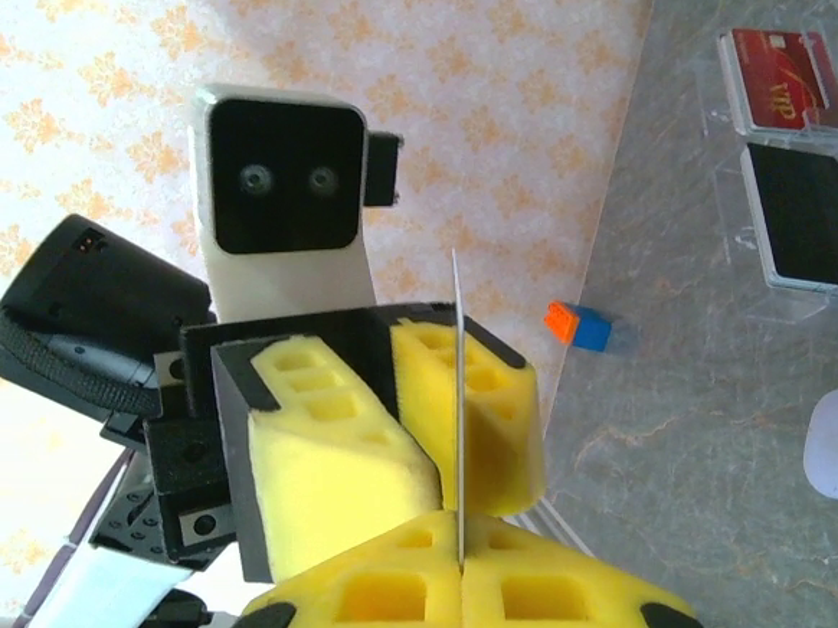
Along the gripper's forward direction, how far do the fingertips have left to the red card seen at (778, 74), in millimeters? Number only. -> 290
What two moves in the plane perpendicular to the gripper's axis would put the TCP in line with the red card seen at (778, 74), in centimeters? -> 18.2 to the right; 6.4 up
